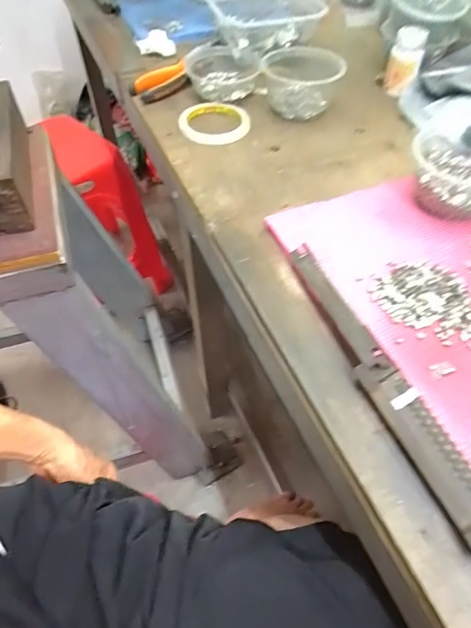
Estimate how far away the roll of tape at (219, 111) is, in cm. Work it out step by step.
Opposite edges: (177, 123), (251, 123)
Physical size ~ 10.6 cm
Size in pixels = 251 - 177 = 74 px
Focal length ~ 430 px
Depth = focal length * physical size / size in pixels = 430 * 10.6 / 74 = 61.6 cm
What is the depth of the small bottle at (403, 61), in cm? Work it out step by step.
Opposite edges: (415, 26), (392, 96)
Physical size ~ 11.1 cm
Size in pixels = sqrt((415 - 392)**2 + (96 - 26)**2) = 74 px
Depth = focal length * physical size / size in pixels = 430 * 11.1 / 74 = 64.5 cm
